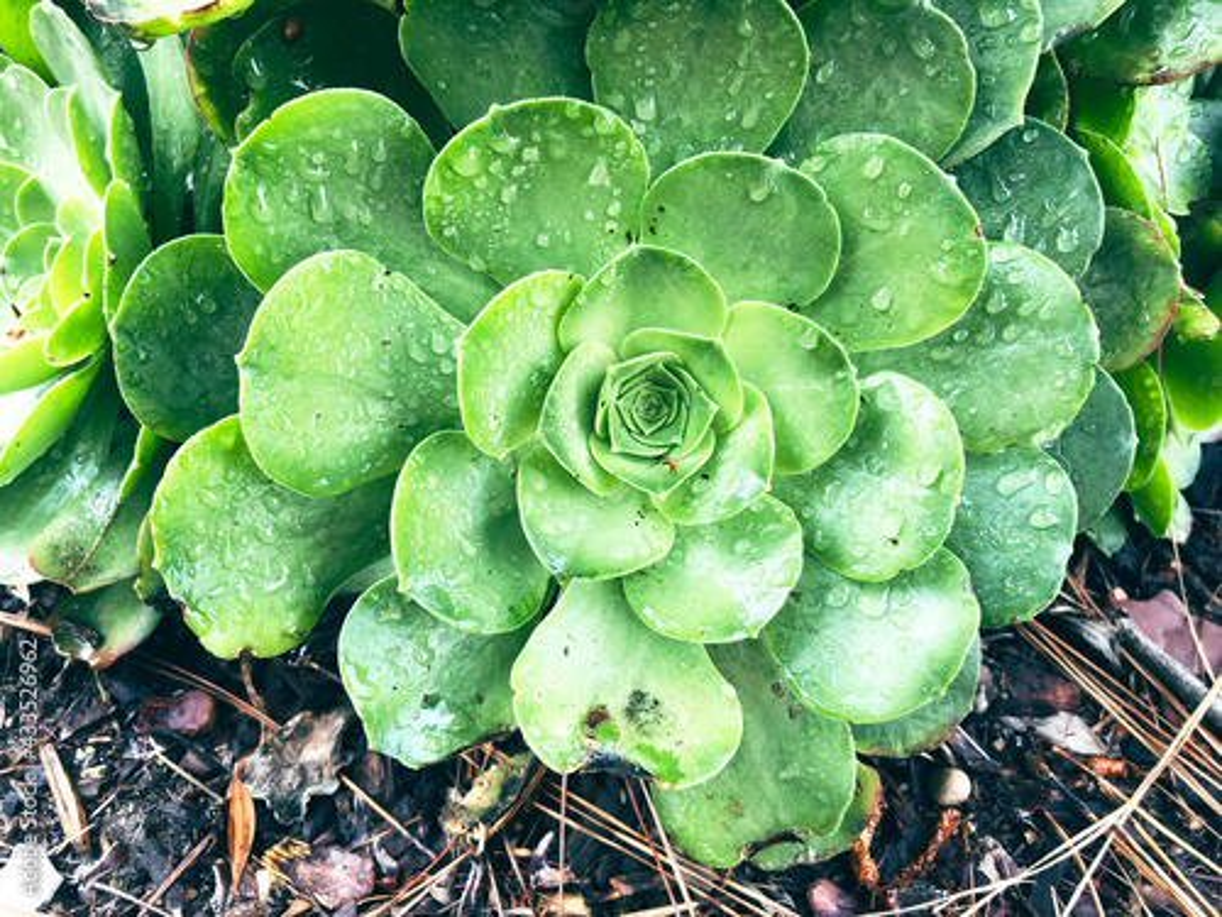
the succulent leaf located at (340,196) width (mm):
48
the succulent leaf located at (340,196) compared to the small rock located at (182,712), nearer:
succulent leaf
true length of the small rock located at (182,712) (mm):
21
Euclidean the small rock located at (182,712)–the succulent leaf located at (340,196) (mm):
158
